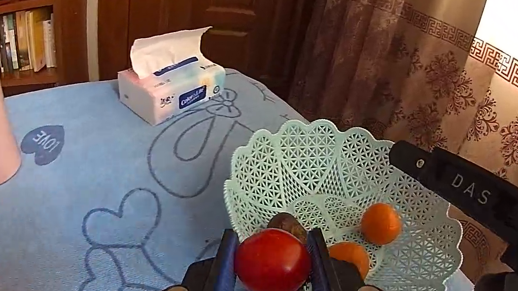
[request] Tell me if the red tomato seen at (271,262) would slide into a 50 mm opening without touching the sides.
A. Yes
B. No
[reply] A. Yes
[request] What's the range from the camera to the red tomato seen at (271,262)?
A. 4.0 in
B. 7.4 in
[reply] A. 4.0 in
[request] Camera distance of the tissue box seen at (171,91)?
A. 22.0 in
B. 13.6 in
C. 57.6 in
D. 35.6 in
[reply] B. 13.6 in
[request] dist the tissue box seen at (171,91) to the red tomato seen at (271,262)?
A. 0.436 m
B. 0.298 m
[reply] B. 0.298 m
